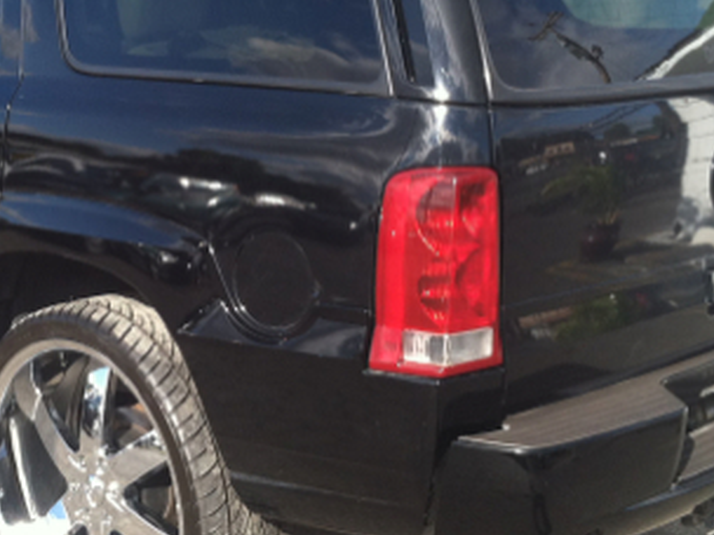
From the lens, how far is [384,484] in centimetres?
288

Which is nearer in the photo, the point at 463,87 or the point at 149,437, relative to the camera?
the point at 463,87

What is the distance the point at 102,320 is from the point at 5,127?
0.63 meters

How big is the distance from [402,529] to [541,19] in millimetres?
1076

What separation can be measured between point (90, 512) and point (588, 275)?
4.38 ft

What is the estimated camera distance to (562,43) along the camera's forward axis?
3.00 metres

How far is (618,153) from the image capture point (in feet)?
9.97

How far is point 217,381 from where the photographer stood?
9.98ft

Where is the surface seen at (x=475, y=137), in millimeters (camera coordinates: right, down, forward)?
(228, -252, 2795)

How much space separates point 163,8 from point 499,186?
3.29 ft

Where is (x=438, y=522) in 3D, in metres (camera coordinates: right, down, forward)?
(0.16, 0.50, 2.89)

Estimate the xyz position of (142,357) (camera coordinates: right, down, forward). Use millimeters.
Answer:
(-468, 198, 3123)

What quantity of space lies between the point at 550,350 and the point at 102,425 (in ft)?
3.63

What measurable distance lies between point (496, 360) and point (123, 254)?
2.87ft

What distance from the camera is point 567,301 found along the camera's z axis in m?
2.99

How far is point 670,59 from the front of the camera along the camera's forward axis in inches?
127

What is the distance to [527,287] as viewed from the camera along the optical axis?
9.55ft

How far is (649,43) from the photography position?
10.5 feet

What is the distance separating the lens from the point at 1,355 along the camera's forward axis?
3455 mm
